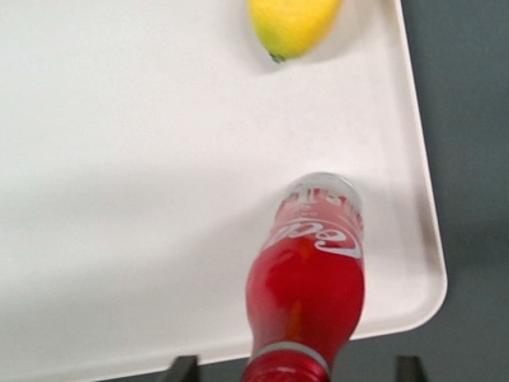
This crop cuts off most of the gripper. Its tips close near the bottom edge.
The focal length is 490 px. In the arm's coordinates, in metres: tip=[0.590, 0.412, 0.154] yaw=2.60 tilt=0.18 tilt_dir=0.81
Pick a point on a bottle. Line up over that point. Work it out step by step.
Bottle: at (306, 274)
Where the gripper would land: (291, 376)
Error right in the picture ≈ 0.004 m
Error up in the picture ≈ 0.017 m
Picture right, in the arm's axes = (cos(yaw), sin(yaw)) = (cos(2.60), sin(2.60)) = (-0.857, 0.516)
Picture up, in the arm's axes = (-sin(yaw), cos(yaw)) = (-0.516, -0.857)
Move = error right × picture right + error up × picture up = 0.004 × (-0.857, 0.516) + 0.017 × (-0.516, -0.857) = (-0.012, -0.013) m
Target = tip + move = (0.590, 0.412) + (-0.012, -0.013) = (0.578, 0.399) m
Length of the move = √((-0.012)² + (-0.013)²) = 0.018 m
Lined up before the move (within 0.02 m)? 0.018 < 0.02, so yes
